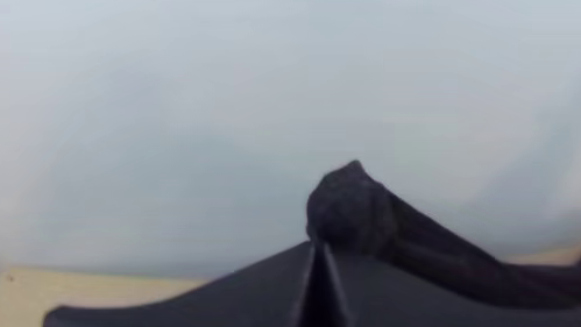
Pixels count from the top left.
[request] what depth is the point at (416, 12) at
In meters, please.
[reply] 0.416 m.
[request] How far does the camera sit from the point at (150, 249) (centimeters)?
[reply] 55.1 cm.
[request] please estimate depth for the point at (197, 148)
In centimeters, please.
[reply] 47.5 cm.
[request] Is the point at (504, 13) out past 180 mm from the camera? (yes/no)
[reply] Yes.
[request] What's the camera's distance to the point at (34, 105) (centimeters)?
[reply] 40.5 cm.
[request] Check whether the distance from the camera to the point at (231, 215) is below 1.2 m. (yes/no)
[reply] Yes.
